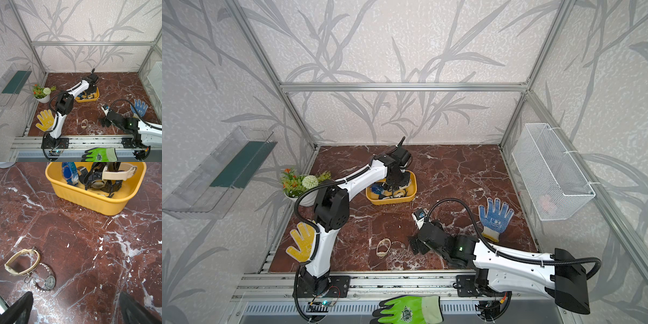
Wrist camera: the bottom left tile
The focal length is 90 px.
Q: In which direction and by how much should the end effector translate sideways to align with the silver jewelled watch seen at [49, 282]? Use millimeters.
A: Left by 56 millimeters
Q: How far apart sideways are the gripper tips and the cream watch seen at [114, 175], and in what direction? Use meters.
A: Right by 0.09 meters
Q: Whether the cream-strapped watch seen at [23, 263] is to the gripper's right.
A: No
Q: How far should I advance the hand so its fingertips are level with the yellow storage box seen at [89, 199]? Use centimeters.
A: ~19 centimeters
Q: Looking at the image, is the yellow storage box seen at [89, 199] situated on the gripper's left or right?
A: Right
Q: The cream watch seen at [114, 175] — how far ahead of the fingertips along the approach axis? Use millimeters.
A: ~191 millimeters
